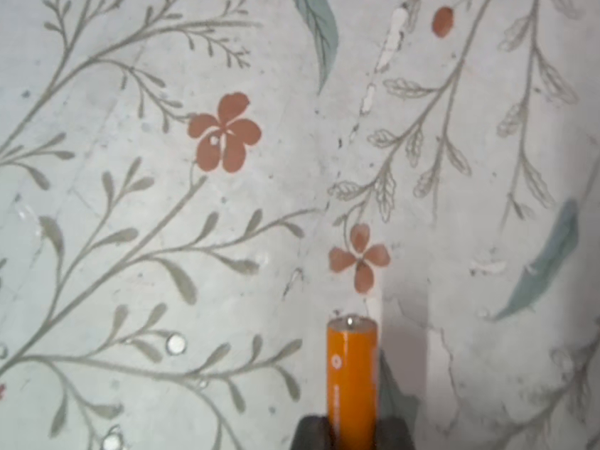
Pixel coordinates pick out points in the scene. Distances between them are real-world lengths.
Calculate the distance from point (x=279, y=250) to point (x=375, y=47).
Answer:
approx. 0.056 m
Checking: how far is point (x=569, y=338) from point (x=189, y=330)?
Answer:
approx. 0.094 m
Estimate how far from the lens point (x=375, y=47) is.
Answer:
approx. 0.122 m
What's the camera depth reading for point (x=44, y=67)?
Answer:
approx. 0.133 m
